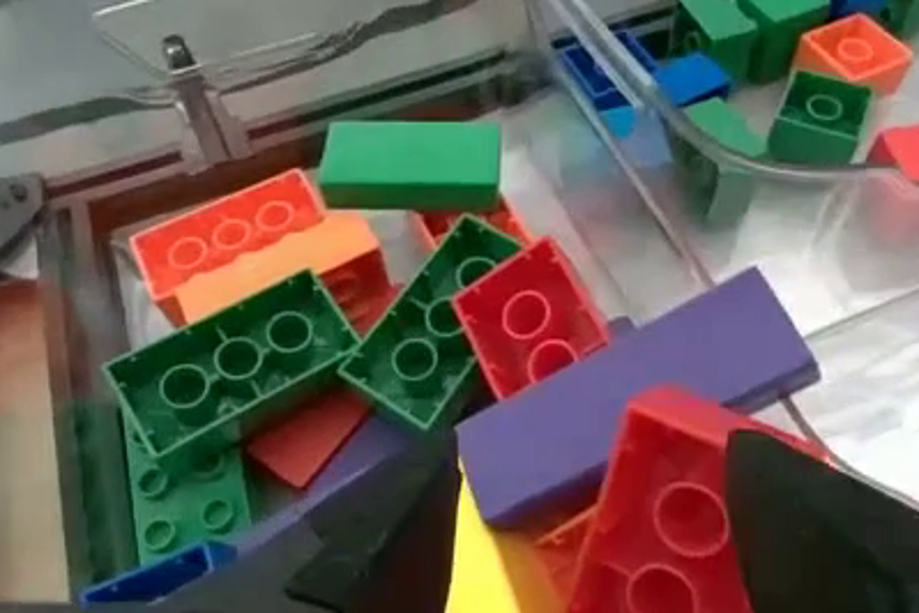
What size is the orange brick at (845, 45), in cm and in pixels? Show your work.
True size ≈ 4.2 cm
Edges: (806, 34), (910, 65)
Apparent size = √((910 − 806)² + (65 − 34)²) = 109 px
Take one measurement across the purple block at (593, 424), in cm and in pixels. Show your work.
True size ≈ 7.4 cm
Edges: (473, 489), (788, 320)
Apparent size = √((788 − 473)² + (489 − 320)²) = 357 px
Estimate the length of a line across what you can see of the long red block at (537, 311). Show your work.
True size ≈ 3.1 cm
Edges: (473, 347), (580, 288)
Apparent size = √((580 − 473)² + (347 − 288)²) = 122 px
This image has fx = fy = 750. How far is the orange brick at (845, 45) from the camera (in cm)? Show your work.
Distance from the camera = focal length × true size / apparent size = 750 × 4.2 / 109 = 28.9 cm
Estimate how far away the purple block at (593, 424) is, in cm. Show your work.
Distance from the camera = focal length × true size / apparent size = 750 × 7.4 / 357 = 15.5 cm
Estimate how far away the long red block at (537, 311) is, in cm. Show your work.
Distance from the camera = focal length × true size / apparent size = 750 × 3.1 / 122 = 19.1 cm
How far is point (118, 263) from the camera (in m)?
0.277
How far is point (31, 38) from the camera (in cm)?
21.4
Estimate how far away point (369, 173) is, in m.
0.251
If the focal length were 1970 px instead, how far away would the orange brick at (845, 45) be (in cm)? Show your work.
Distance from the camera = focal length × true size / apparent size = 1970 × 4.2 / 109 = 75.9 cm
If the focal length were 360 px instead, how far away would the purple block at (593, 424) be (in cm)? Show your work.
Distance from the camera = focal length × true size / apparent size = 360 × 7.4 / 357 = 7.5 cm
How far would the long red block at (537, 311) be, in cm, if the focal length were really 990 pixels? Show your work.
Distance from the camera = focal length × true size / apparent size = 990 × 3.1 / 122 = 25.2 cm
